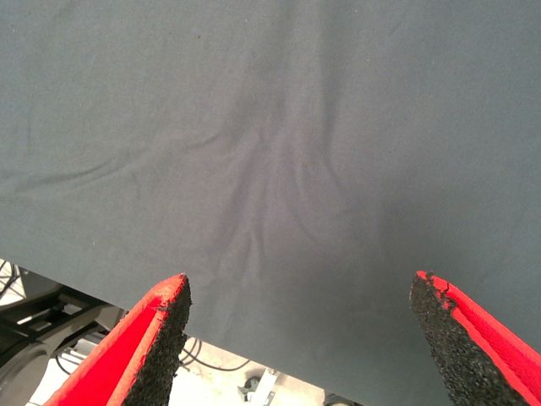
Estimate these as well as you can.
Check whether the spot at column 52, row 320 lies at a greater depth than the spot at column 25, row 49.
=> yes
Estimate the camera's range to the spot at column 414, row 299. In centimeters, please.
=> 9.4 cm
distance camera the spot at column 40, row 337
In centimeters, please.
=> 53.7 cm
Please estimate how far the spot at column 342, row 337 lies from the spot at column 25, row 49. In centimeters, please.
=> 27.5 cm
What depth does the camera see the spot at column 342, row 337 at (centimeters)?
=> 22.5 cm
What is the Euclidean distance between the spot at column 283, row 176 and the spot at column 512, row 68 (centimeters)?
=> 14.3 cm
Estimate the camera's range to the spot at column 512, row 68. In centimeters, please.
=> 18.1 cm
